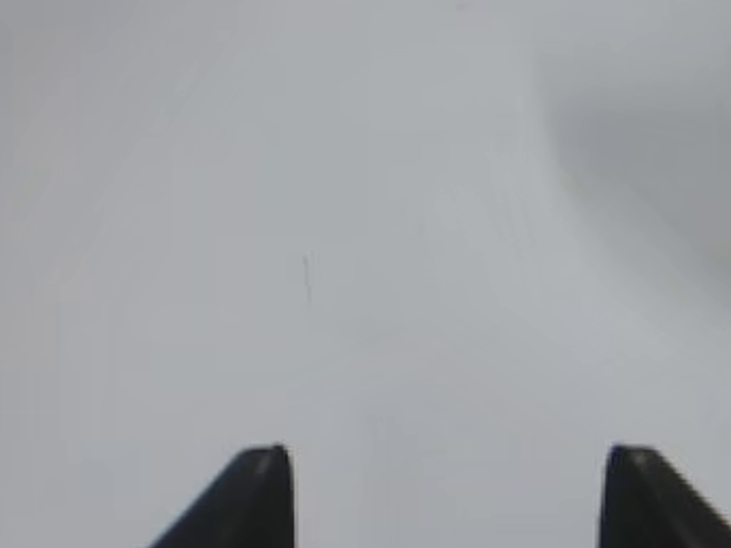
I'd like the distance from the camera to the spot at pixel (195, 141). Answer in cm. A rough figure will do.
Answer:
The spot at pixel (195, 141) sits about 55 centimeters away.
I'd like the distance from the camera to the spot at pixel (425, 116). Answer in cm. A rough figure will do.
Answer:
The spot at pixel (425, 116) sits about 56 centimeters away.
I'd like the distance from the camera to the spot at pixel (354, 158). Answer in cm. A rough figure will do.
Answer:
The spot at pixel (354, 158) sits about 54 centimeters away.
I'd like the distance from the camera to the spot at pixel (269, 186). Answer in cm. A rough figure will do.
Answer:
The spot at pixel (269, 186) sits about 53 centimeters away.
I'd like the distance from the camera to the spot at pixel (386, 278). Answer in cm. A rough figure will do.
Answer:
The spot at pixel (386, 278) sits about 48 centimeters away.
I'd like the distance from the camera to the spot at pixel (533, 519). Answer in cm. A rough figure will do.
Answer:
The spot at pixel (533, 519) sits about 40 centimeters away.
